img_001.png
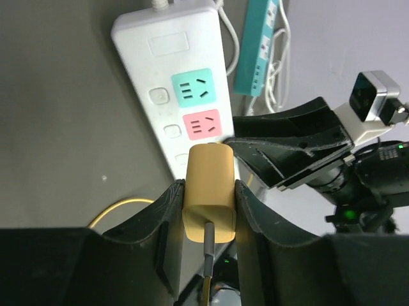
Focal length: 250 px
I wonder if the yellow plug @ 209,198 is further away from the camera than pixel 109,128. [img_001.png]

Nope.

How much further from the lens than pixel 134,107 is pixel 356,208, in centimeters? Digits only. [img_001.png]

8.8

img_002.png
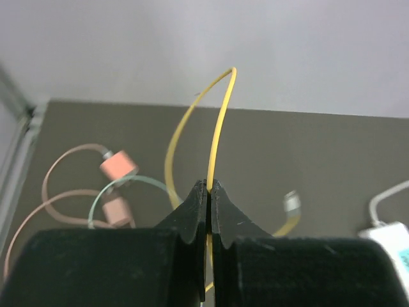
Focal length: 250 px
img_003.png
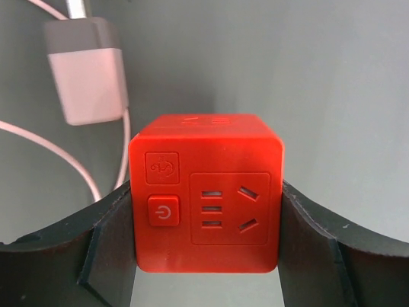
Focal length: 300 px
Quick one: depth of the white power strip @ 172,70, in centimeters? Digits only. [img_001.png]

20.0

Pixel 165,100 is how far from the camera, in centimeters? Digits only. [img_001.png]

22.0

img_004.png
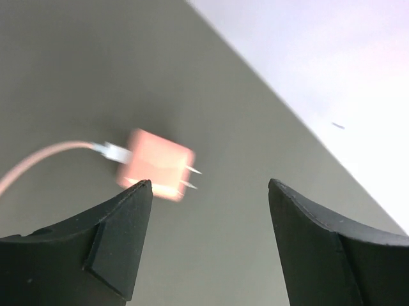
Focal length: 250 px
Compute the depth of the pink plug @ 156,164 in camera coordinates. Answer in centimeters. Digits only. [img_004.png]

17.7

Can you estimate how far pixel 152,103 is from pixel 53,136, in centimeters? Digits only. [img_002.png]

19.3

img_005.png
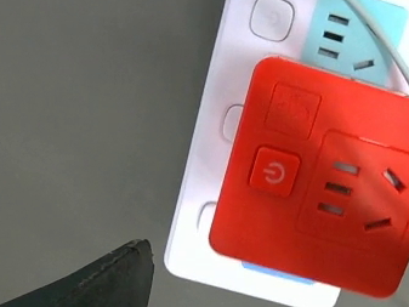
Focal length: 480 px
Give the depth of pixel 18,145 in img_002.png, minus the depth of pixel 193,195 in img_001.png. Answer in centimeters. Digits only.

32.1

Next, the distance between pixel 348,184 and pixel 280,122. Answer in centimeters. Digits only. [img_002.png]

18.5

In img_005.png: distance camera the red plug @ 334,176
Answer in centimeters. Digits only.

12.6

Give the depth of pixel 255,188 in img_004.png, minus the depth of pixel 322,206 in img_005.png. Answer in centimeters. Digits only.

13.2

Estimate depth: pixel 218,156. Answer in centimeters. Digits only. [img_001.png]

13.6

